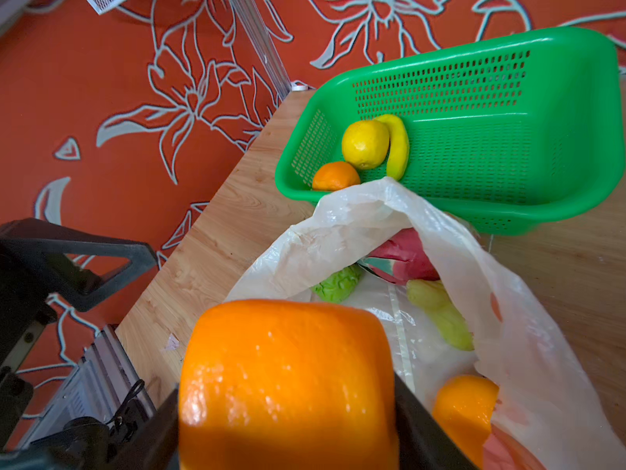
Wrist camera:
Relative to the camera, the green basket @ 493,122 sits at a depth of 16.5 inches.
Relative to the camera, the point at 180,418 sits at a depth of 2.7 inches.
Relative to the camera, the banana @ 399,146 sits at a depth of 16.6 inches.
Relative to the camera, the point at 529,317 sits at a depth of 6.1 inches.
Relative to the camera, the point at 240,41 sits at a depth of 24.6 inches.
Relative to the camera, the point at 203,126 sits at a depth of 24.0 inches.
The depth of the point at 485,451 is 7.5 inches.
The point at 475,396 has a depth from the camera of 9.2 inches.
